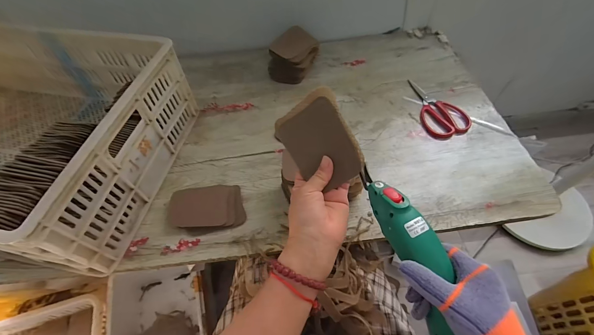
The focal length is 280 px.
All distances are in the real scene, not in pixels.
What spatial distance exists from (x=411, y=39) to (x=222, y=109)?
0.602 meters

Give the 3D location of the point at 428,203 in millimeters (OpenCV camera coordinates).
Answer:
(252, 70, 530)

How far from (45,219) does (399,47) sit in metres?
0.883

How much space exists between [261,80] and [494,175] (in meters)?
0.594

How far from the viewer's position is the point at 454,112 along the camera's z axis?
0.643 metres

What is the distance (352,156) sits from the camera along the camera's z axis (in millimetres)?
342

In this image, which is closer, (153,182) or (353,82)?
(153,182)

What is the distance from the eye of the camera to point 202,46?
31.65 inches

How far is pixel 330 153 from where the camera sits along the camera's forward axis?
35.3cm

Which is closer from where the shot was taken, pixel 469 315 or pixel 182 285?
pixel 469 315

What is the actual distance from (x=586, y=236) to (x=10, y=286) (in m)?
1.902

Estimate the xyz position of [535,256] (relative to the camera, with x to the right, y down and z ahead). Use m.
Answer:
(0.868, 0.321, 1.006)

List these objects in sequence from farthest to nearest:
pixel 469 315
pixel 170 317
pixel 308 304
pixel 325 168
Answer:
pixel 170 317 > pixel 325 168 > pixel 308 304 > pixel 469 315

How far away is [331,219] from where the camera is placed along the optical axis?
32.3cm

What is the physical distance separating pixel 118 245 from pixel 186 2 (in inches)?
24.60

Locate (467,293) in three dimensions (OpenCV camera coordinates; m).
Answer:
(0.159, 0.117, 0.258)

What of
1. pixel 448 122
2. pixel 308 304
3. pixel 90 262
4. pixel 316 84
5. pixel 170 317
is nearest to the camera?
pixel 308 304

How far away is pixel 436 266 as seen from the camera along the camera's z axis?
0.936 feet

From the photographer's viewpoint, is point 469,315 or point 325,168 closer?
point 469,315

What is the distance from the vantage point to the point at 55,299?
1.028 metres

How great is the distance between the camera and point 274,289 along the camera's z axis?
294 millimetres

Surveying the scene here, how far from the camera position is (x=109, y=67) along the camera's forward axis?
0.650 metres

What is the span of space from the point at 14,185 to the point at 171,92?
0.989 ft
